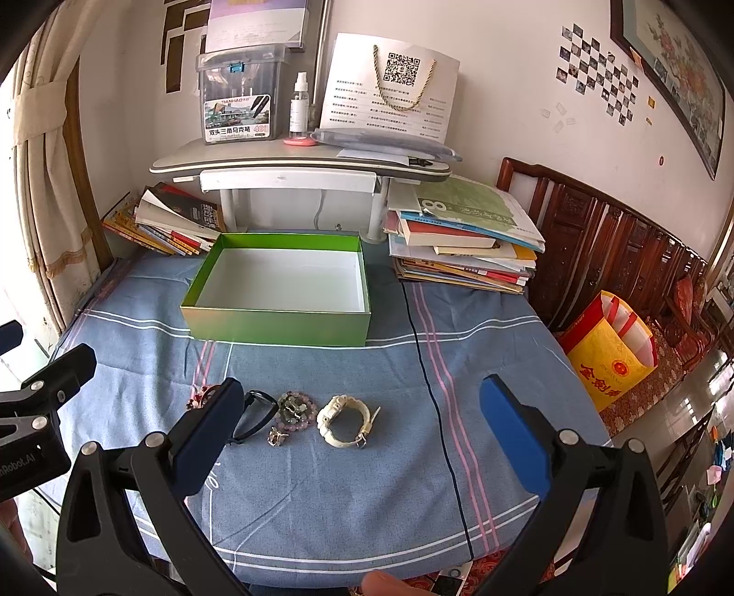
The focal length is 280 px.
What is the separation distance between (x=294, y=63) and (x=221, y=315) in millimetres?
473

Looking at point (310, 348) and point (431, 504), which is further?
point (310, 348)

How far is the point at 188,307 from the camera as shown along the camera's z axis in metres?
0.342

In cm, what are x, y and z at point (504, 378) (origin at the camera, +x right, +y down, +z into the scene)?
(22.7, 13.0, 40.2)

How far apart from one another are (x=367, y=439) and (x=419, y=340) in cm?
18.6

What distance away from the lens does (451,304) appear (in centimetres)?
50.6

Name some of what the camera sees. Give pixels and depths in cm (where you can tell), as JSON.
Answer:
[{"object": "cream watch", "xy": [344, 425], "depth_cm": 32.9}, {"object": "dark red beaded bracelet", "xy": [198, 398]}, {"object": "open green box", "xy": [280, 323], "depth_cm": 37.4}, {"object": "black cable", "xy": [430, 391]}, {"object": "pale purple beaded bracelet", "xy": [296, 411]}, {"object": "yellow bag", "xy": [609, 348]}]

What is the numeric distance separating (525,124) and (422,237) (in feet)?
1.601

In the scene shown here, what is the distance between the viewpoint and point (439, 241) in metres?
0.463

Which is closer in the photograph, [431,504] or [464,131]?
[431,504]

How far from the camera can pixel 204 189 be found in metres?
0.328

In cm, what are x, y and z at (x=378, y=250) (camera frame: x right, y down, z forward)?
(3.4, -10.9, 63.6)

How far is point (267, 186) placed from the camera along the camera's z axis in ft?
1.118

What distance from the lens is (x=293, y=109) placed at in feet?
1.302

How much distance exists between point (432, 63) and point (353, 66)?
139mm

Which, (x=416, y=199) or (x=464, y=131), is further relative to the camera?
(x=464, y=131)

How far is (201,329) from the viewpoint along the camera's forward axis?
373 mm

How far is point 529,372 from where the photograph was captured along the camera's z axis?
41.3cm
